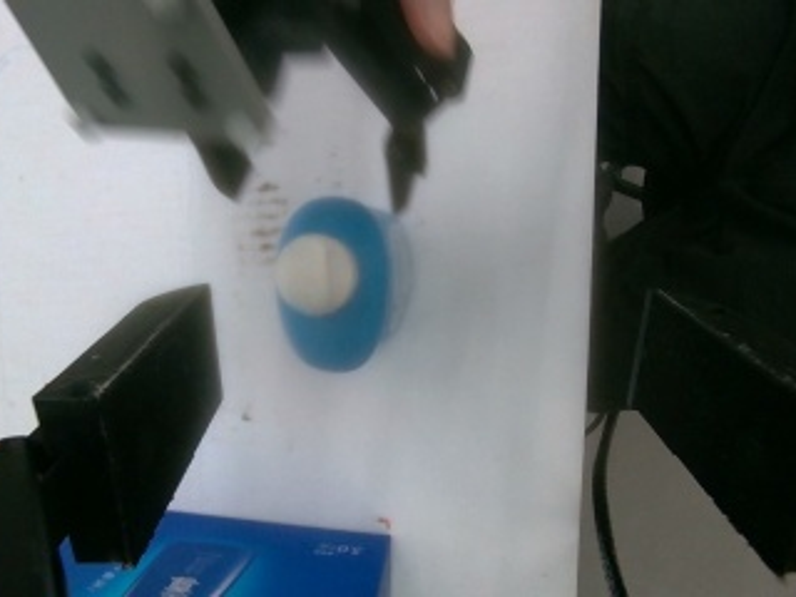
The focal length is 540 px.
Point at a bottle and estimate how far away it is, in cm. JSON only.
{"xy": [334, 279], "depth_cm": 21.5}
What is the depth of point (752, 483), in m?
0.073
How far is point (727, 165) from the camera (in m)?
0.467
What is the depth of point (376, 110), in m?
0.395
